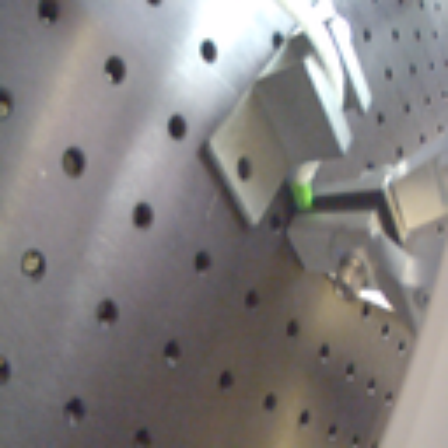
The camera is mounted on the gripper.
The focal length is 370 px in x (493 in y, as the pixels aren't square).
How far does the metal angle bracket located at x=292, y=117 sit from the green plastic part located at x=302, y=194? Just about 2.5 cm.
